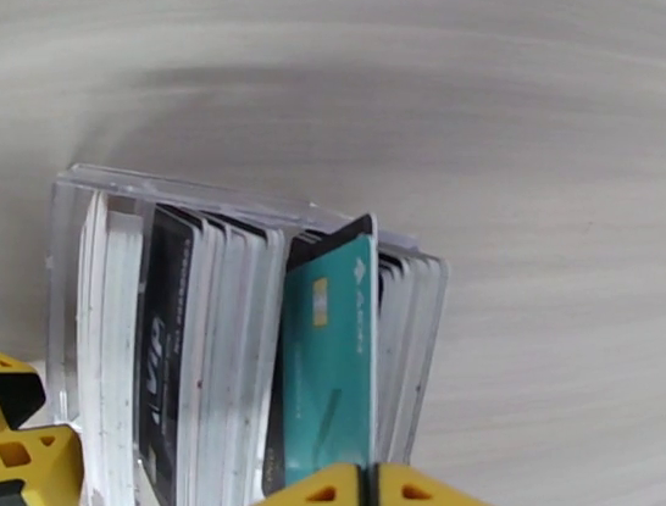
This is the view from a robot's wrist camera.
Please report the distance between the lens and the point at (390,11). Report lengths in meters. 0.168 m from the camera.
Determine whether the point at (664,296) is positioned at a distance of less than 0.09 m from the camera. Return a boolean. False
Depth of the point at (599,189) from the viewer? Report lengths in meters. The camera is 0.182 m from the point at (599,189).
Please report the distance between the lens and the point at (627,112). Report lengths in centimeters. About 17.8 cm.
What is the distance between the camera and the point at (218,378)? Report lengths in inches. Estimated at 4.5 in.
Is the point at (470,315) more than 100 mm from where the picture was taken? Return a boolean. True
